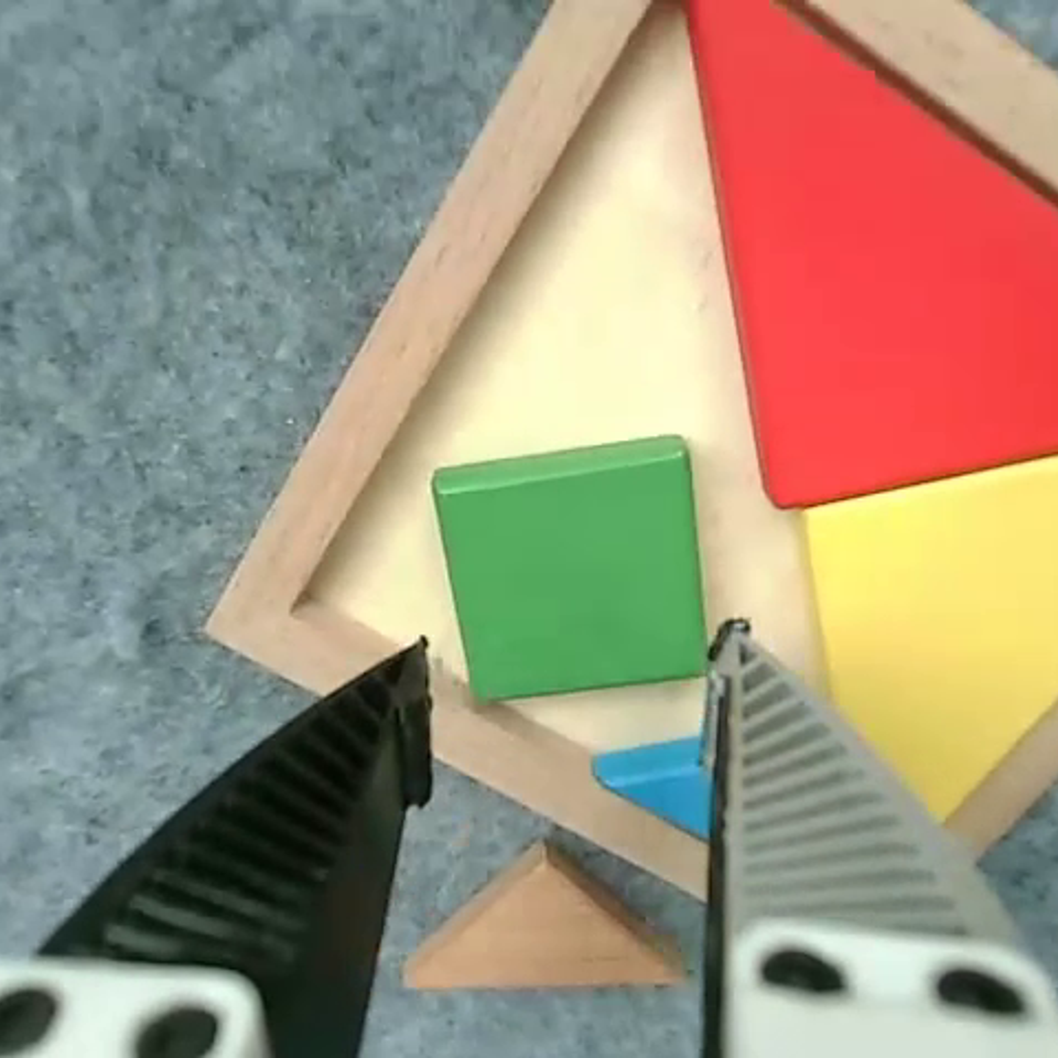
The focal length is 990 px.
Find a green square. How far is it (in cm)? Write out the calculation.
Location: (574, 563)
Endpoints: (450, 589), (696, 554)
Span in pixels = √((696 - 450)² + (589 - 554)²) = 248 px
Real span ≈ 3.5 cm
Depth = focal length × real span / span in pixels = 990 × 3.5 / 248 = 14.0 cm
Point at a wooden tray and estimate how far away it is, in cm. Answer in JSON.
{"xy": [373, 397], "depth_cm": 13.5}
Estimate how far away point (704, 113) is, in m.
0.124
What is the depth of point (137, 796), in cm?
16.8
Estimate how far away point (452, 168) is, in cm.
13.2
